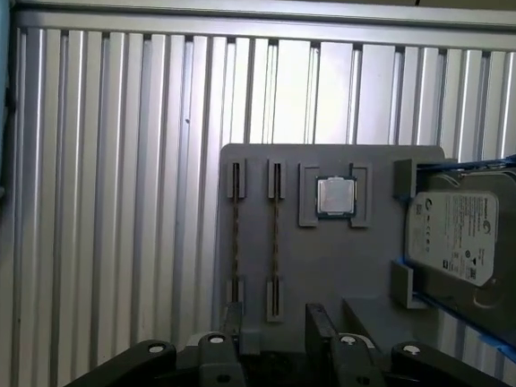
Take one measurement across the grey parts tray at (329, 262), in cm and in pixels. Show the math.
Physical size ≈ 17.0 cm
Edges: (219, 248), (402, 249)
Apparent size = √((402 − 219)² + (249 − 248)²) = 183 px
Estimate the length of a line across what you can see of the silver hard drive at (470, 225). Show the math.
Physical size ≈ 9.8 cm
Edges: (470, 171), (470, 322)
Apparent size = 322 − 171 = 151 px
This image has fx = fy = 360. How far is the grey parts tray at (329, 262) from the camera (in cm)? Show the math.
Distance = focal length × physical size / apparent size = 360 × 17.0 / 183 = 33.4 cm
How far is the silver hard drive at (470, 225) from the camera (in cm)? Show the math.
Distance = focal length × physical size / apparent size = 360 × 9.8 / 151 = 23.4 cm
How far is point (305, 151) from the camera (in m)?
0.33
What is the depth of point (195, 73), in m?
0.33
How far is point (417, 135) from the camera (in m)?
0.33
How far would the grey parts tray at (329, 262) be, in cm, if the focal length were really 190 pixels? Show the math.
Distance = focal length × physical size / apparent size = 190 × 17.0 / 183 = 17.7 cm
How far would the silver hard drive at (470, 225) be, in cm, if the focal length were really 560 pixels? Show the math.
Distance = focal length × physical size / apparent size = 560 × 9.8 / 151 = 36.3 cm
